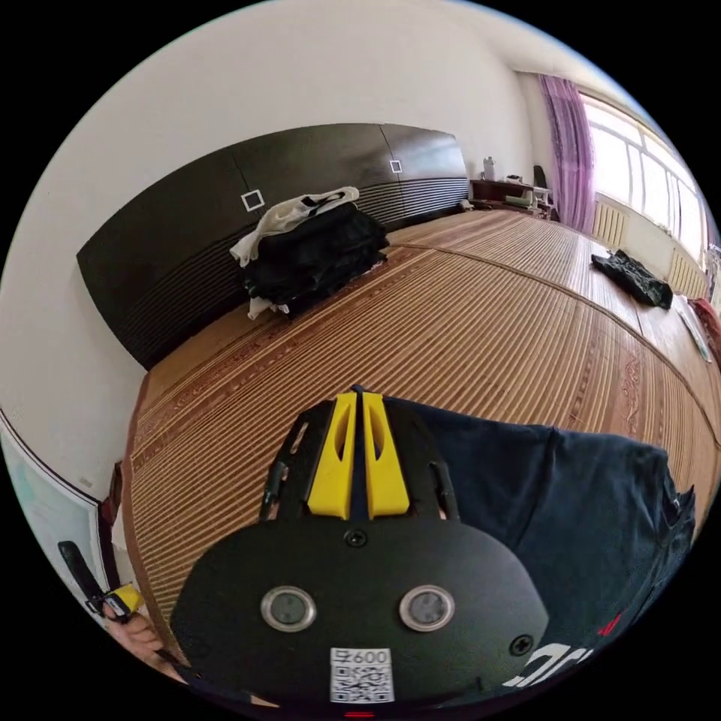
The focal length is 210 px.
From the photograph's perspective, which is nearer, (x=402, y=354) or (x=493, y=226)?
(x=402, y=354)

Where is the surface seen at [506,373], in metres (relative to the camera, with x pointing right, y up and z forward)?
(0.221, -0.007, 0.268)

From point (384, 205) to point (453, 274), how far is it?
0.788 metres

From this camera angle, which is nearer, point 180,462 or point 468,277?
point 180,462

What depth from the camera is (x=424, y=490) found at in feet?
0.200

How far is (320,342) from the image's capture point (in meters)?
0.412

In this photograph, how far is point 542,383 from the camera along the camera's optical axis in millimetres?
240

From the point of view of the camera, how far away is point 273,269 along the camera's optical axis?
0.391 meters

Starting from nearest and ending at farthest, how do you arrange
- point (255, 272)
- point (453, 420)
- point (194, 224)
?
point (453, 420), point (255, 272), point (194, 224)

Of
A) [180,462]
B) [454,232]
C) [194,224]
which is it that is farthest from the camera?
[454,232]

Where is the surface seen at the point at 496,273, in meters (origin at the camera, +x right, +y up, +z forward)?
(0.348, 0.237, 0.432)

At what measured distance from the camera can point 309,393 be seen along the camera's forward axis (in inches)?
13.16

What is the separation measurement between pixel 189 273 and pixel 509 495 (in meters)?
1.068

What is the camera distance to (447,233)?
28.79 inches

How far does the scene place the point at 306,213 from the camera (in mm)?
389

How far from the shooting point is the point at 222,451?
0.298 meters

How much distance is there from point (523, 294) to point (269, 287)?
1.768ft

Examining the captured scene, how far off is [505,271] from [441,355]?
354 mm

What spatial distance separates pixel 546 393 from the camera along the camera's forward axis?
229 millimetres

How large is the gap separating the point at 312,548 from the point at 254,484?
27.4cm

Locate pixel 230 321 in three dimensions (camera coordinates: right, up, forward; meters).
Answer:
(-0.433, 0.160, 0.637)

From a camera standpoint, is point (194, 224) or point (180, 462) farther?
point (194, 224)

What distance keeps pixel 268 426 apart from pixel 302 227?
407 millimetres
